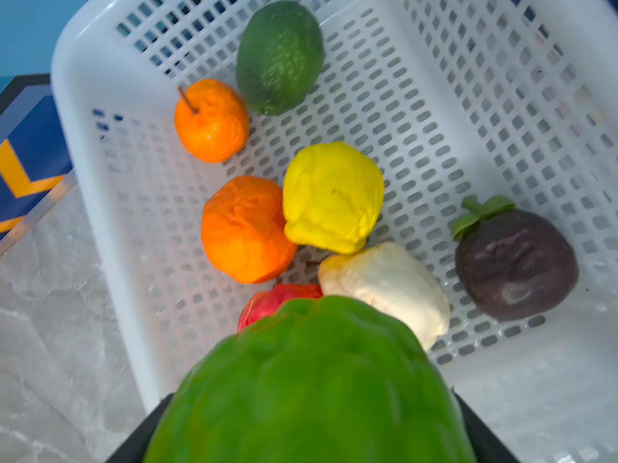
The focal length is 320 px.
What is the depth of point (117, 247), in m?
0.190
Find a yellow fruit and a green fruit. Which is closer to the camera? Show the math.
Yellow fruit: pixel (334, 181), depth: about 19.0 cm
Green fruit: pixel (281, 49), depth: about 21.5 cm
Comparison: 19.0 < 21.5
Answer: yellow fruit
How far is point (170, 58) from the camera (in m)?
0.247
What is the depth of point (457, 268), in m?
0.195
